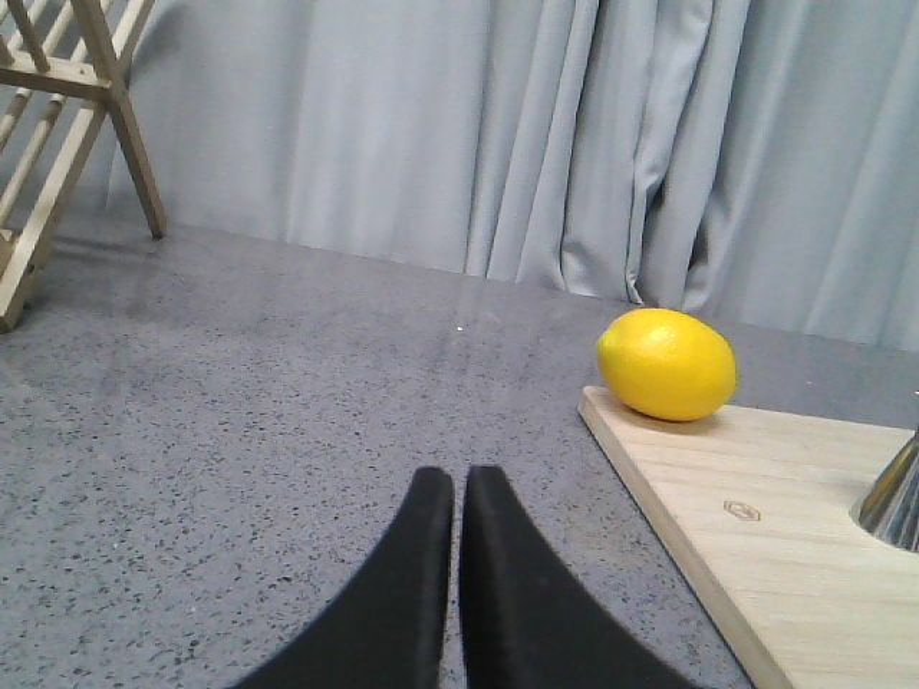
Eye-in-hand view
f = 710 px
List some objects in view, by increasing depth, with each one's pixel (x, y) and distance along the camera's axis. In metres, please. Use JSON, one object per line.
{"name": "wooden cutting board", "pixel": [754, 507], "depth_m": 0.345}
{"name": "yellow lemon", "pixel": [662, 363], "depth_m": 0.393}
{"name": "wooden rack", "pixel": [38, 253], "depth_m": 0.437}
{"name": "light gray curtain", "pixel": [756, 162], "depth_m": 0.758}

